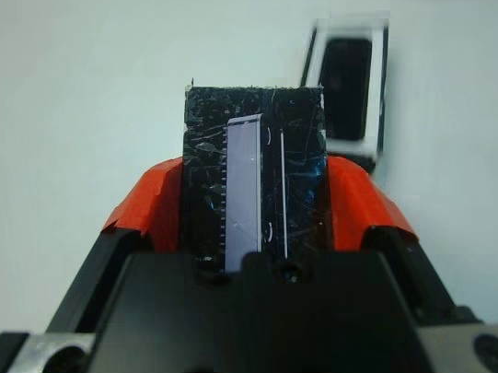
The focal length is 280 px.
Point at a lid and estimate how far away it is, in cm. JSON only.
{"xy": [251, 166], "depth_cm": 10.6}
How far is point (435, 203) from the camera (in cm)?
13.9
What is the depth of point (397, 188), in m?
0.146
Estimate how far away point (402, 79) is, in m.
0.176
